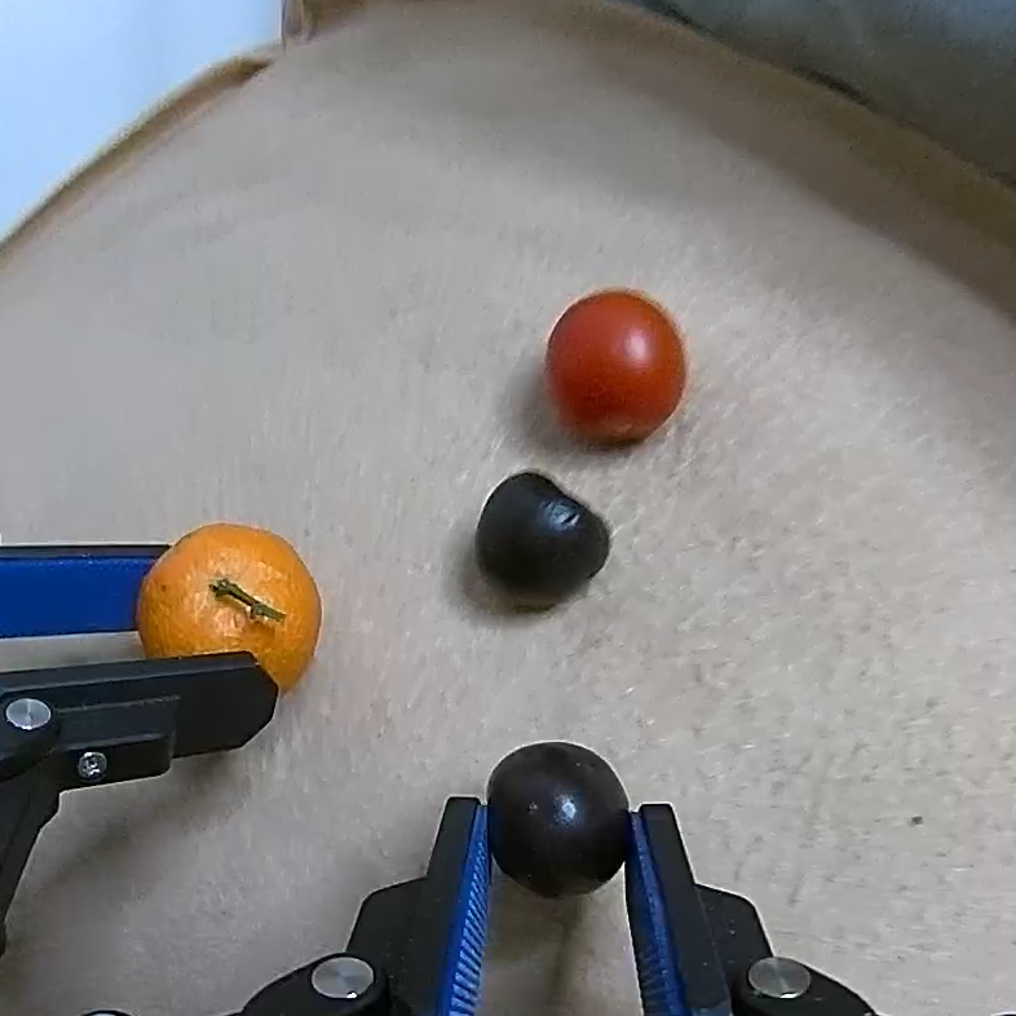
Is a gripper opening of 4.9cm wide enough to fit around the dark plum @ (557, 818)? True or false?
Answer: true
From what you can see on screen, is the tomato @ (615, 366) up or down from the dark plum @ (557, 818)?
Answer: up
